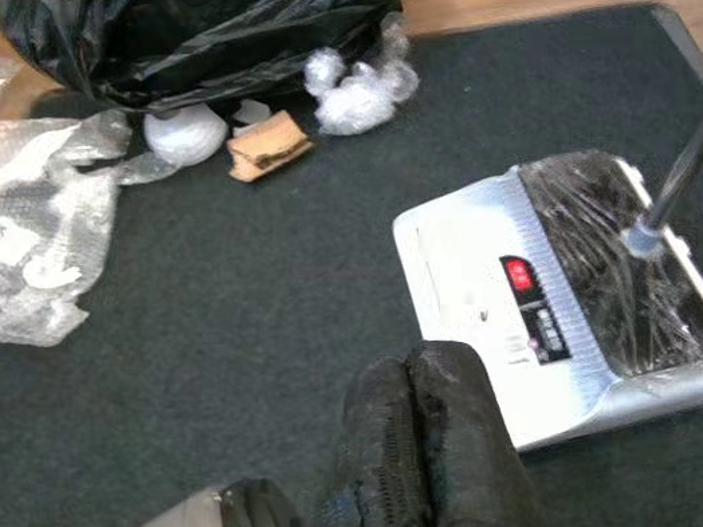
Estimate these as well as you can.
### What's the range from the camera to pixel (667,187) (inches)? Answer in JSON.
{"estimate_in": 15.2}

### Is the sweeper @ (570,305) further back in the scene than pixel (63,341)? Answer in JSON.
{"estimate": false}

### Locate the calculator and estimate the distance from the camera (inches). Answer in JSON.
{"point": null, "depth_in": null}

